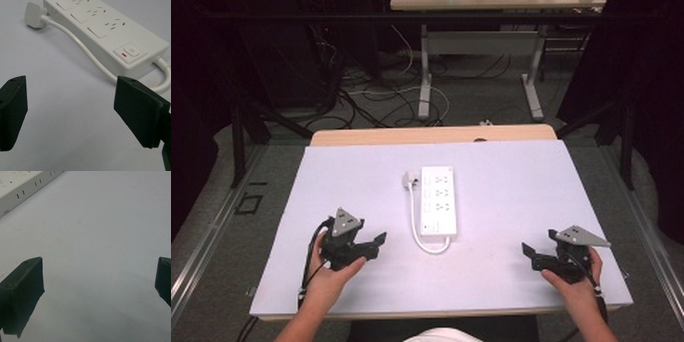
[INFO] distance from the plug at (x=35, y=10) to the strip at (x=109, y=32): 12 centimeters.
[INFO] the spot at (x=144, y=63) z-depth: 21 centimeters.
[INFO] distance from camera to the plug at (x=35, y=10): 24 centimeters.
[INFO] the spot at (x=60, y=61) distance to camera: 23 centimeters.
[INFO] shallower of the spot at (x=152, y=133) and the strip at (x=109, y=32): The spot at (x=152, y=133).
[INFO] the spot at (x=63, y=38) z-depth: 26 centimeters.
